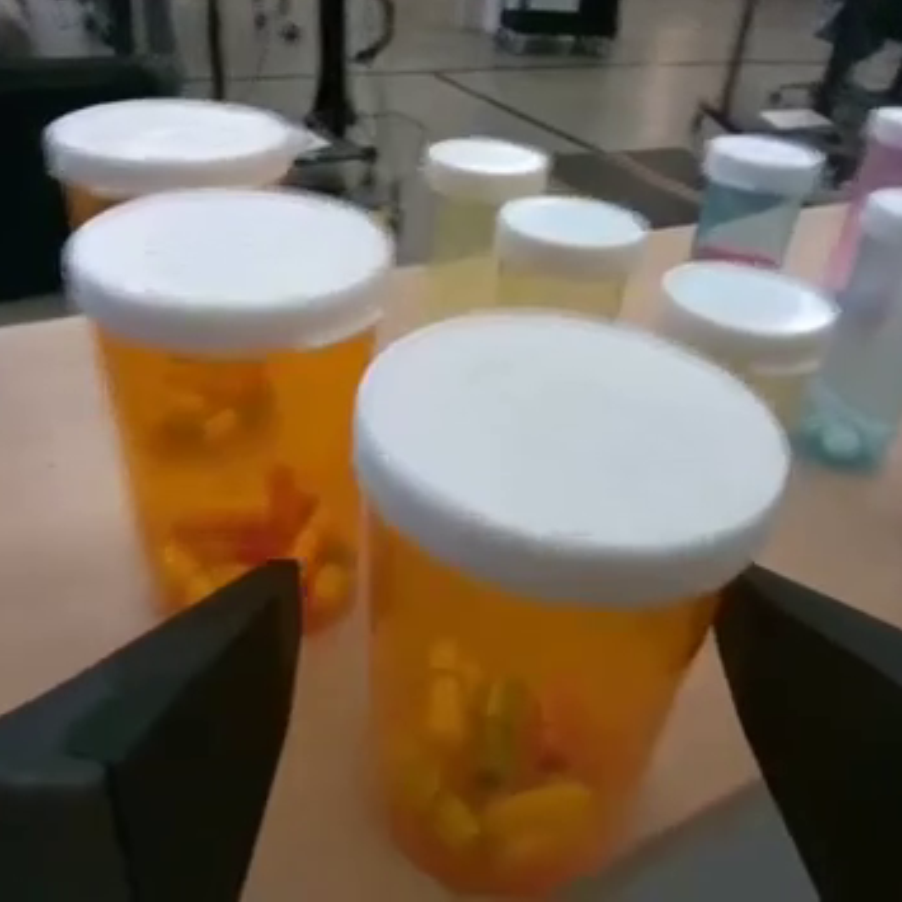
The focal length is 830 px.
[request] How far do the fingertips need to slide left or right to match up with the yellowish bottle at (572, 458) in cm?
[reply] 0.4 cm right
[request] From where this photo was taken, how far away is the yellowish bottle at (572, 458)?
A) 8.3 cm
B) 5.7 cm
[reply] A) 8.3 cm
